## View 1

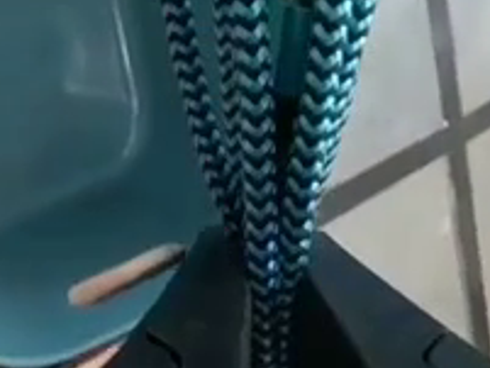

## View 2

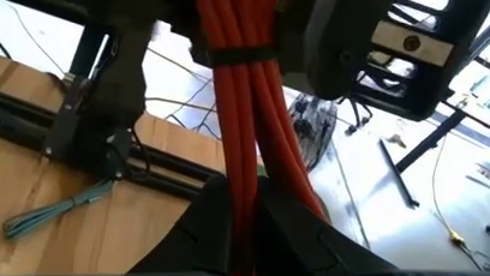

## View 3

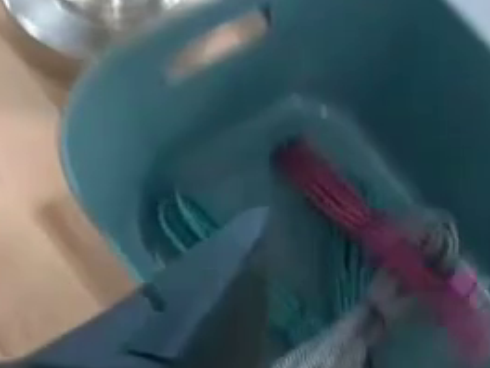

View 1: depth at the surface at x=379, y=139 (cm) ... 193
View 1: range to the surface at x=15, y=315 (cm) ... 32
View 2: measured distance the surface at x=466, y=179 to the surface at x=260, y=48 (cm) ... 450
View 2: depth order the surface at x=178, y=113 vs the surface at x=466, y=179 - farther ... surface at x=466, y=179
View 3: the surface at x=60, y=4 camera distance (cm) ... 34
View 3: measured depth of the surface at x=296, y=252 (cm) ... 34
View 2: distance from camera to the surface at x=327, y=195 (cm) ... 265
